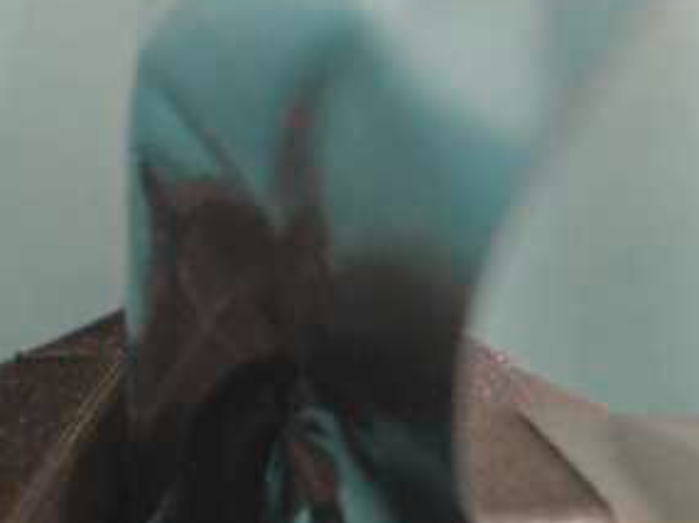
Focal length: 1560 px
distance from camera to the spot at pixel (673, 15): 20 centimeters
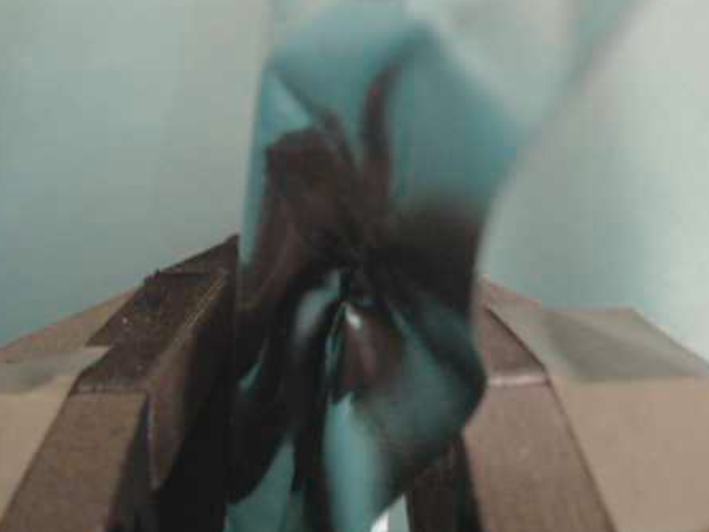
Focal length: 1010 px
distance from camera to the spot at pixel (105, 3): 22 centimeters
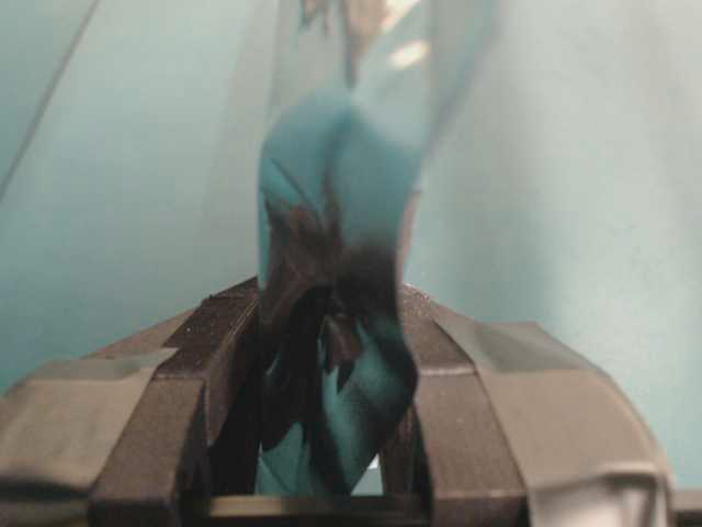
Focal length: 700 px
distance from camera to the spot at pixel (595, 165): 20 centimeters
